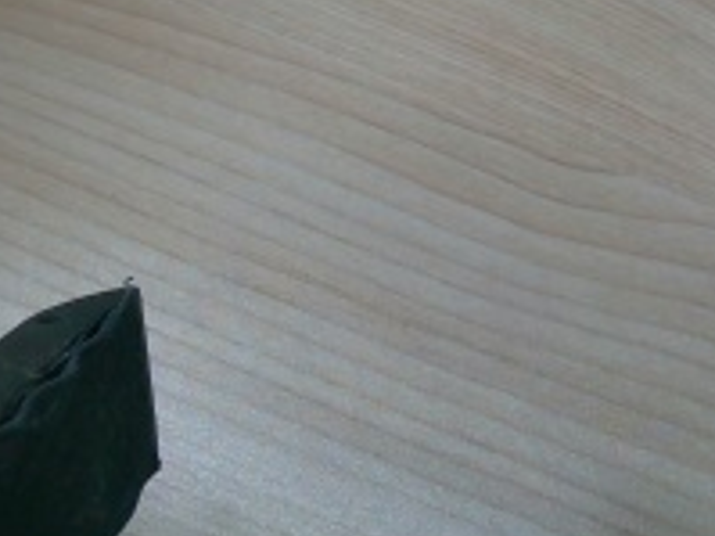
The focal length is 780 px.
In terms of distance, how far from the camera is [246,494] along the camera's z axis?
0.429 ft

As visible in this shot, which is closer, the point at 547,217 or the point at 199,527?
the point at 199,527

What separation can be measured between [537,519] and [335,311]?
5.2 cm

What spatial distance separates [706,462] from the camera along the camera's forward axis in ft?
0.437

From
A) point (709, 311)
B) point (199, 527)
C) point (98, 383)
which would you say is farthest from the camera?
point (709, 311)

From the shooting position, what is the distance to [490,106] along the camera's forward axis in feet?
0.580

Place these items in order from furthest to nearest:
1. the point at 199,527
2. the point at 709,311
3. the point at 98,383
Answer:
the point at 709,311 > the point at 199,527 > the point at 98,383

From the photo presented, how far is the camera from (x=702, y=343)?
146 mm

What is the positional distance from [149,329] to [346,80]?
0.073 m

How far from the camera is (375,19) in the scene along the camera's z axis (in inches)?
7.47

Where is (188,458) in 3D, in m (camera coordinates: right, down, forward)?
(-0.028, 0.032, 0.134)

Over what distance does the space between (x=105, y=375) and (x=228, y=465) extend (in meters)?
0.056

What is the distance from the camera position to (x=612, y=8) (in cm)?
19.5

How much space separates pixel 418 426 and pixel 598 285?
0.047 meters

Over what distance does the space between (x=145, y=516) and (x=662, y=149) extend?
13.0cm

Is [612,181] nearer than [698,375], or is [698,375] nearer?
[698,375]

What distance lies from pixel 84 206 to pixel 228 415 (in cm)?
5.4

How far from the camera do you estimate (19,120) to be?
0.172 meters

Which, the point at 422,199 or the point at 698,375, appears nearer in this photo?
the point at 698,375

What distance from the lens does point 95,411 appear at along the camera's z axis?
0.260ft

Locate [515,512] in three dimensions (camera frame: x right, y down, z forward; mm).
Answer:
(27, 41, 129)

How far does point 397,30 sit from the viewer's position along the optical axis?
188 millimetres

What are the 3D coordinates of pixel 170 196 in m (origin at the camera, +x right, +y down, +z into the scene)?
(-0.037, -0.015, 0.162)
